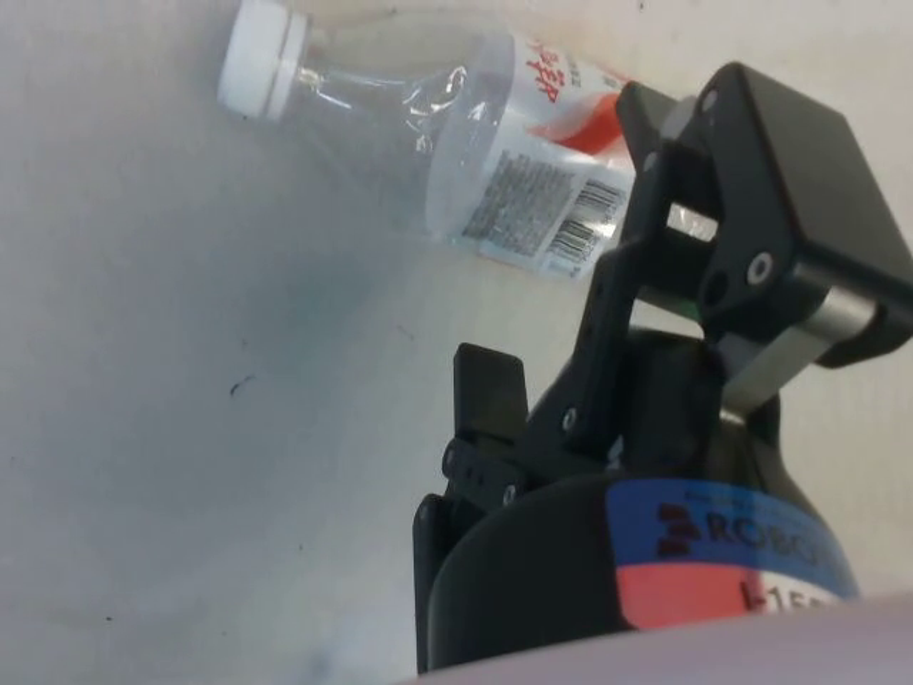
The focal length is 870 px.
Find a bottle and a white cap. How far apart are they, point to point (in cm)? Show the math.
Bottle: pixel (477, 136), depth ≈ 24.1 cm
White cap: pixel (267, 34), depth ≈ 23.5 cm
Difference across the image ≈ 6.2 cm
Depth difference = 24.1 - 23.5 = 0.6 cm
Distance = √(difference across the image² + depth difference²) = √(6.2² + 0.6²) = 6.2 cm
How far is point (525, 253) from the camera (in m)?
0.27
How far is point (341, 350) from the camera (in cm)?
36.9
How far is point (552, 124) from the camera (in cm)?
24.0
